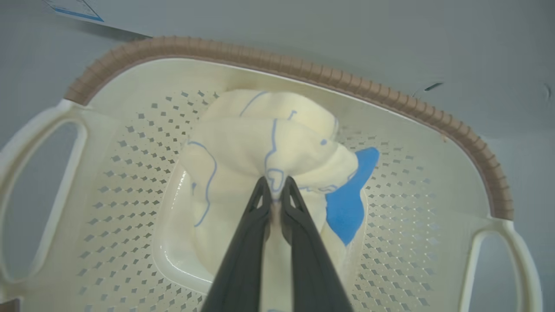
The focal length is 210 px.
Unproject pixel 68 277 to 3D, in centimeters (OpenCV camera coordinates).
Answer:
(-15.6, 9.5, 14.9)

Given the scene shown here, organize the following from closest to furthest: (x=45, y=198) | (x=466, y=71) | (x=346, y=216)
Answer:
(x=346, y=216) → (x=466, y=71) → (x=45, y=198)

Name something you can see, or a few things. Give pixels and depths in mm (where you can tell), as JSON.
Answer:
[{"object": "basket", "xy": [304, 72], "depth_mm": 136}, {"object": "clothes", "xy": [260, 138]}]

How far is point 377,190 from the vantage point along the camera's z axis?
20.4 centimetres

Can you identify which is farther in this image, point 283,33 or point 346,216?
point 283,33

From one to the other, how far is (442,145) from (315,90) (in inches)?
3.64

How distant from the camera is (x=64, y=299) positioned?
141 mm

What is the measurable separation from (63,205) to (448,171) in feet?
0.88

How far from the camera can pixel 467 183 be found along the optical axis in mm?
134

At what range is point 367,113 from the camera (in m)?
0.15

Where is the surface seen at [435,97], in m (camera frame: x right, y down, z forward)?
(0.172, -0.058, 0.223)

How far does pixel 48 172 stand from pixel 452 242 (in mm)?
399

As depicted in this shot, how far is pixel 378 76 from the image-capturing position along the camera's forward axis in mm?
217

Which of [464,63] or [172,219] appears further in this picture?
[172,219]

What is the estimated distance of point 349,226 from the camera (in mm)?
130

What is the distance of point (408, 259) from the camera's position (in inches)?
6.53

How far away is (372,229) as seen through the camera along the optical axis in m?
0.21
